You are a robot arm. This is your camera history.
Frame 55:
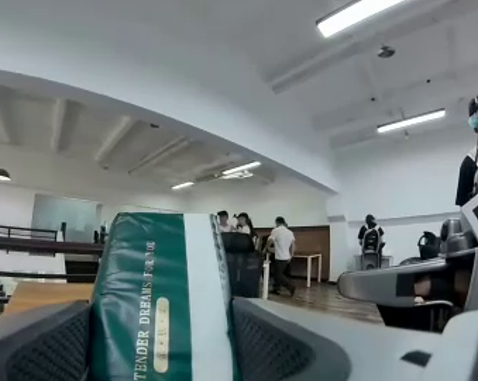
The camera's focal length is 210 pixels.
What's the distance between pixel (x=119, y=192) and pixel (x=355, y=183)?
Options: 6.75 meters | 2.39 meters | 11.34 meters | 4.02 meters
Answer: 6.75 meters
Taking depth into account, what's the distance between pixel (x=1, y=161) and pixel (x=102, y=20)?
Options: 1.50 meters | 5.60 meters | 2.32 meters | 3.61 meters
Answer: 5.60 meters
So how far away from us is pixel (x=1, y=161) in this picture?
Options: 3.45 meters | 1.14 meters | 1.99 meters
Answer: 3.45 meters
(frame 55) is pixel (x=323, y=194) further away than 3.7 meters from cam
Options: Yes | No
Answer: Yes
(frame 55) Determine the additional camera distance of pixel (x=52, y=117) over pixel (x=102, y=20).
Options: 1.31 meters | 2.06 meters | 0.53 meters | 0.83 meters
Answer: 2.06 meters
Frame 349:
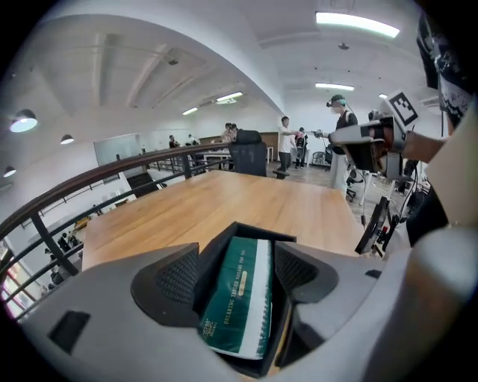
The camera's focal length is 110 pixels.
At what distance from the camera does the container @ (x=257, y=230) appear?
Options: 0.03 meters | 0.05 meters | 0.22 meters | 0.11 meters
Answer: 0.22 meters
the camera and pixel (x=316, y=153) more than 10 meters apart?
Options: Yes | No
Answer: No
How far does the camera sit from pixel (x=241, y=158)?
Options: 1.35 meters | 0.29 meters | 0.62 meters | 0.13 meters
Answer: 1.35 meters
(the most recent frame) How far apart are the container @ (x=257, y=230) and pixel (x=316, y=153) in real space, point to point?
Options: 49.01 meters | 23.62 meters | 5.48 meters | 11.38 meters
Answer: 5.48 meters
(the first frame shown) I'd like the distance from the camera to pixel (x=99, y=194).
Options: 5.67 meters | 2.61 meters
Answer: 5.67 meters
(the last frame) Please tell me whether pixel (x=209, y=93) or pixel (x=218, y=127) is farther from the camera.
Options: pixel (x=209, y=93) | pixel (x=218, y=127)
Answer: pixel (x=218, y=127)
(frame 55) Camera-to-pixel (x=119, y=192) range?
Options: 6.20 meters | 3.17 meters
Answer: 6.20 meters
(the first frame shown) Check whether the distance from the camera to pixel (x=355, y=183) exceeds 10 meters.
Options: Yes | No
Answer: No
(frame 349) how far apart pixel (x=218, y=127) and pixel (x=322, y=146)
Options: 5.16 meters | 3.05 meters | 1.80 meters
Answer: 5.16 meters
